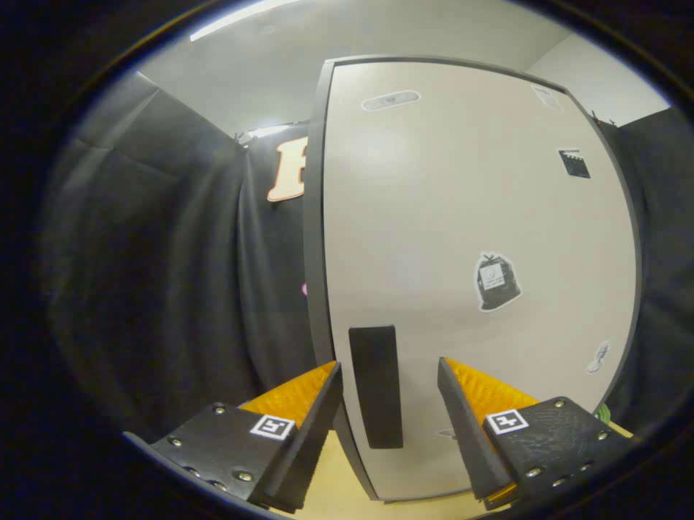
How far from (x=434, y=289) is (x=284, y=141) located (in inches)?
39.00

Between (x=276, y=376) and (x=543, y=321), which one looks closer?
(x=543, y=321)

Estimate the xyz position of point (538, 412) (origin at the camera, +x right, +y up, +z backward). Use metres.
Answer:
(0.067, -0.066, -0.047)

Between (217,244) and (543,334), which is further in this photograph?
(217,244)

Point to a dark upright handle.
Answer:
[376, 387]

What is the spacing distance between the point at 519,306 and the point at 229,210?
2.976 feet

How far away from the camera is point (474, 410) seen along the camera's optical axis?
0.068 meters

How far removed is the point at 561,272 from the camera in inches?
5.64

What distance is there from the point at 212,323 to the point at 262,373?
25.0 cm

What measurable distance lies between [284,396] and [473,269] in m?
0.162

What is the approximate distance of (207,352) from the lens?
1.992 ft

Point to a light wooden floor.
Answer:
(335, 484)

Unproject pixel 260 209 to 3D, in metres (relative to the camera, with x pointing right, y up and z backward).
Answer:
(-0.306, 0.198, -0.774)

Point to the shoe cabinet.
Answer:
[472, 217]

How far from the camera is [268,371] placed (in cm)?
67.4

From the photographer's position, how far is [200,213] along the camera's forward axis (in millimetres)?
697

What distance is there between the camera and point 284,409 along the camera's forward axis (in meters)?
0.084

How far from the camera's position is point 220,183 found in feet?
2.582

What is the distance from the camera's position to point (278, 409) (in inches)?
3.23

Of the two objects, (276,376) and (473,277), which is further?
(276,376)
